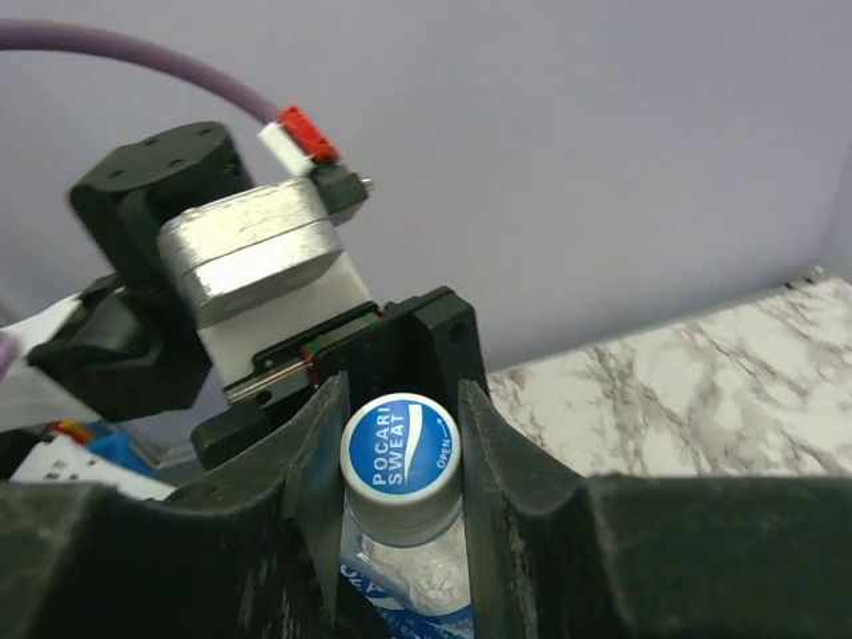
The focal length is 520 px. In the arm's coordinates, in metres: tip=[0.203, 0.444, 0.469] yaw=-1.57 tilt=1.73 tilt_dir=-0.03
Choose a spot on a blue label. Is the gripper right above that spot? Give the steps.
Blue label: pixel (401, 446)
Going straight down, the gripper lands: below the image
Offset right in the image ≈ 0.002 m
Offset up in the image ≈ -0.028 m (as if seen from straight overhead; perspective puts the point's pixel above the landing spot)
Image right, in the arm's axes = (cos(yaw), sin(yaw)) = (cos(-1.57), sin(-1.57)) = (0.001, -1.000)
Image up, in the arm's axes = (-sin(yaw), cos(yaw)) = (1.000, 0.001)
Move = offset right × image right + offset up × image up = 0.002 × (0.001, -1.000) + (-0.028) × (1.000, 0.001) = (-0.028, -0.002) m
Target = tip + move = (0.203, 0.444) + (-0.028, -0.002) = (0.175, 0.442) m
Length of the move = √((-0.028)² + (-0.002)²) = 0.028 m
Lined up (within 0.02 m)? 0.028 ≥ 0.02, so no
